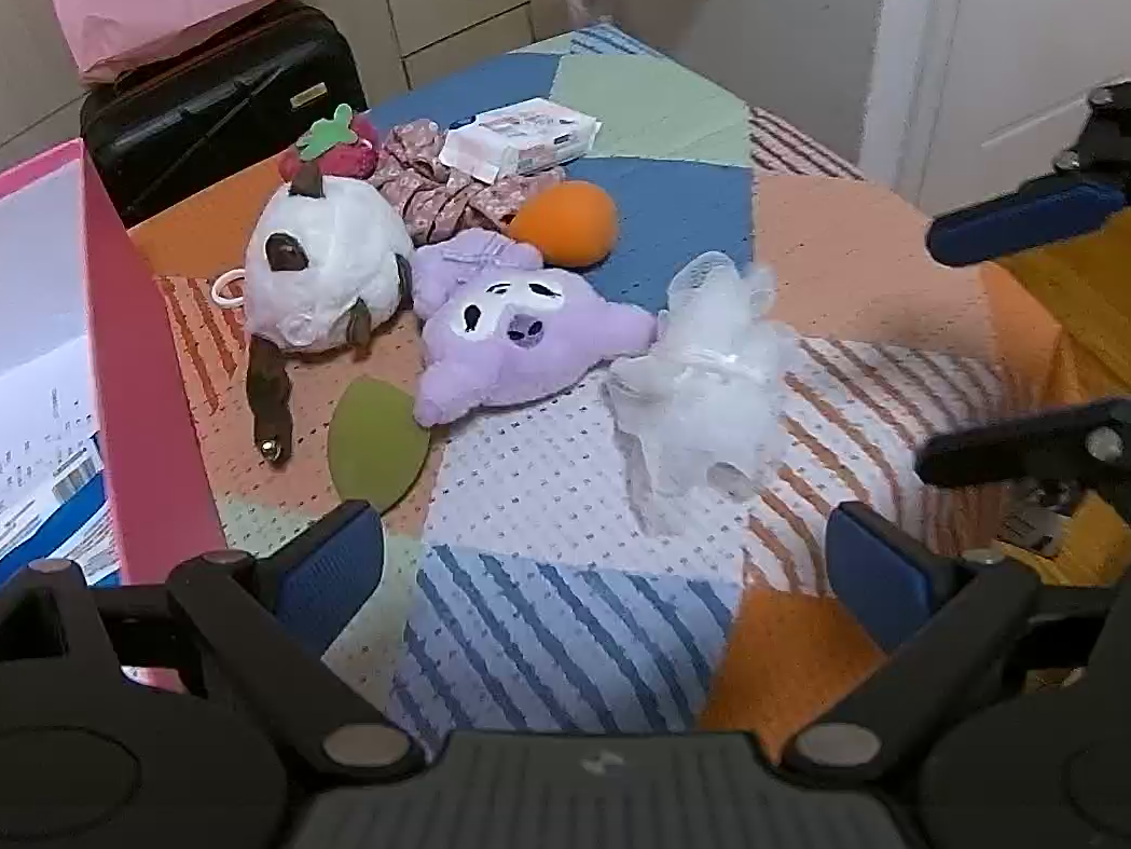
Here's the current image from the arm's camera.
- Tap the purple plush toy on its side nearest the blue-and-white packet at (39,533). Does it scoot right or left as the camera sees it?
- right
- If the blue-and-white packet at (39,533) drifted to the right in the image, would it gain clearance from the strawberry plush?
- no
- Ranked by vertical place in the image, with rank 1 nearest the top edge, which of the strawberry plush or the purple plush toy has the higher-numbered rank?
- the purple plush toy
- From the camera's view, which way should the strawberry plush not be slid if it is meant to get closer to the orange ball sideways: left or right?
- left
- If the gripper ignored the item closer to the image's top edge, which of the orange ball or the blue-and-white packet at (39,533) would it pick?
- the blue-and-white packet
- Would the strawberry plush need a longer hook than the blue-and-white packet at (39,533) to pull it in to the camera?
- yes
